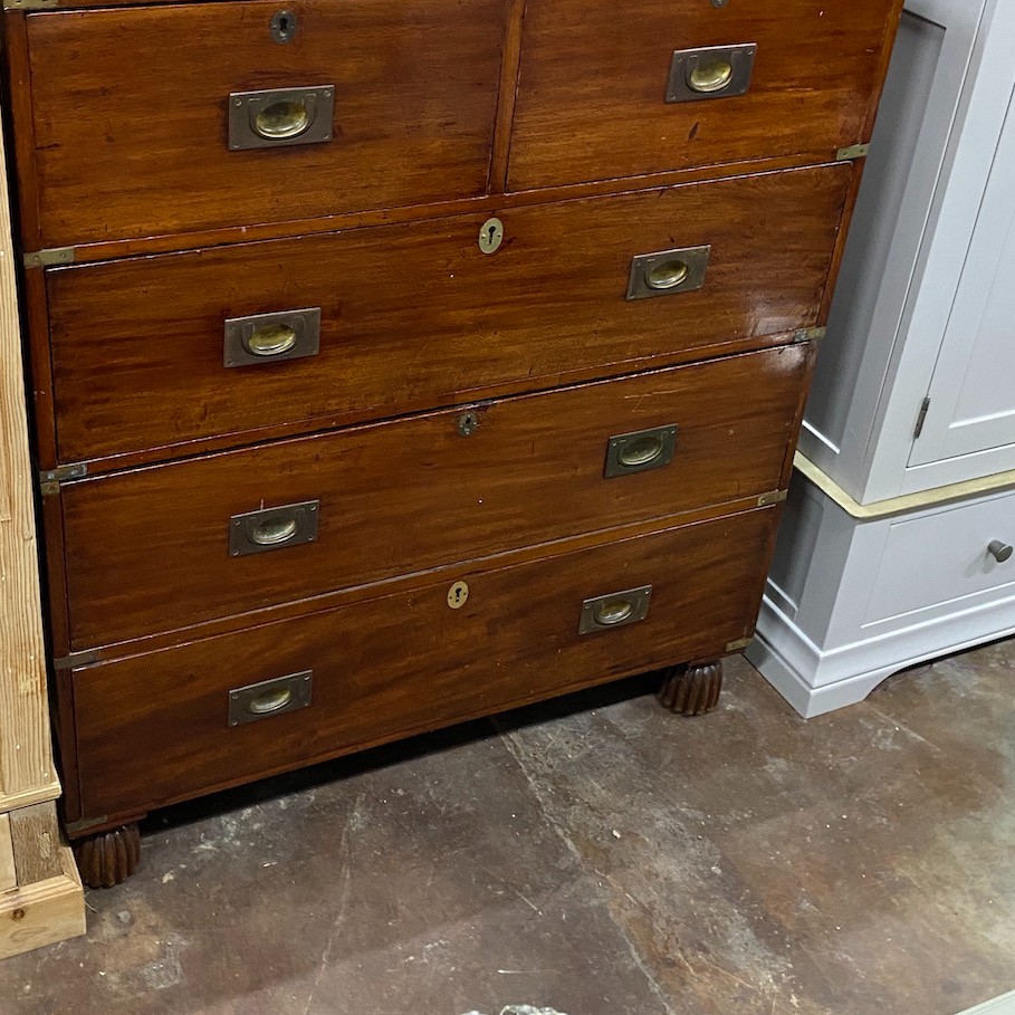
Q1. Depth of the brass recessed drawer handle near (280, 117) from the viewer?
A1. 208.3 centimeters.

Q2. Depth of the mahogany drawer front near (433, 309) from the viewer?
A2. 226.2 centimeters.

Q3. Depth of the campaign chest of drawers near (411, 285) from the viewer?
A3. 223.3 centimeters.

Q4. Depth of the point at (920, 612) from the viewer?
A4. 283.4 centimeters.

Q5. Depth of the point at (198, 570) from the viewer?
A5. 229.4 centimeters.

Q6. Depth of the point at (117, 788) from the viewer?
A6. 239.5 centimeters.

